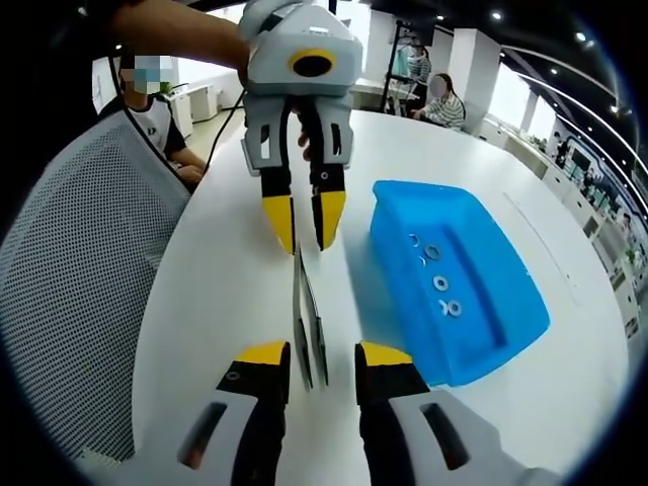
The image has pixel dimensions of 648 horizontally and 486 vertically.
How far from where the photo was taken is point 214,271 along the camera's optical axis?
16.6 centimetres

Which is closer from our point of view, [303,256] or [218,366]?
[218,366]

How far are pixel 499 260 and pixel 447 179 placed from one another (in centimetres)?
21.8

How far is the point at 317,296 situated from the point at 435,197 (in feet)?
0.501

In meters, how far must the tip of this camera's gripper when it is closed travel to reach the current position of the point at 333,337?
0.014

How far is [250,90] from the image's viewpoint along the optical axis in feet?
0.384

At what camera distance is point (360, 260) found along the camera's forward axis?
7.38 inches

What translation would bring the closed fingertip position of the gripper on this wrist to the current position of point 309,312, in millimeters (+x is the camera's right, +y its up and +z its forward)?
(-16, 14, 26)

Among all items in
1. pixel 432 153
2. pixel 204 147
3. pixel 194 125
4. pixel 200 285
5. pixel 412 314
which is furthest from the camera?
pixel 194 125

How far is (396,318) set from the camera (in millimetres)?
151

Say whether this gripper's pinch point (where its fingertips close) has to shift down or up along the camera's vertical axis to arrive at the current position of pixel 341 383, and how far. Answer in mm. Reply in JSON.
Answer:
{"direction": "down", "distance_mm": 26}

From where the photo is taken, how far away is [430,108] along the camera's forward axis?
164.6 cm

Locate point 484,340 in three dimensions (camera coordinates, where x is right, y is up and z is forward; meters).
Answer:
(0.136, -0.080, 0.134)

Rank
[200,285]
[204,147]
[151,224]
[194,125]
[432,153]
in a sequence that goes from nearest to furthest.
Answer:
[200,285]
[151,224]
[432,153]
[204,147]
[194,125]

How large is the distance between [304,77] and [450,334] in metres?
0.216

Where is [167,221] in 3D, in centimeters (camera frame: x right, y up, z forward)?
(-19.2, 3.2, 20.8)

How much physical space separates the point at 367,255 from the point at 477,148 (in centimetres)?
69.9

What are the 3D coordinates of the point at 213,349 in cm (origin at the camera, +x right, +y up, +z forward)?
(-7.9, -7.2, 12.3)

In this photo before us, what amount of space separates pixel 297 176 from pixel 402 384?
0.867 ft

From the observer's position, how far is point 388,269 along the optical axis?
169 millimetres

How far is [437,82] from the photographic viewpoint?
1.429 m

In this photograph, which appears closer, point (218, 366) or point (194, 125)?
point (218, 366)

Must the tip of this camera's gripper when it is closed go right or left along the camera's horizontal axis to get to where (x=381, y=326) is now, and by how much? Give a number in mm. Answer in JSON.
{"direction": "right", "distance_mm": 37}

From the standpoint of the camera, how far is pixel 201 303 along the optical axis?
0.145m

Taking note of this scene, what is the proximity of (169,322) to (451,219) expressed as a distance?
0.294 metres

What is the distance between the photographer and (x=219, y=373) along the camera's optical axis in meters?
0.113

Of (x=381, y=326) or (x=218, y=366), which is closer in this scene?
(x=218, y=366)
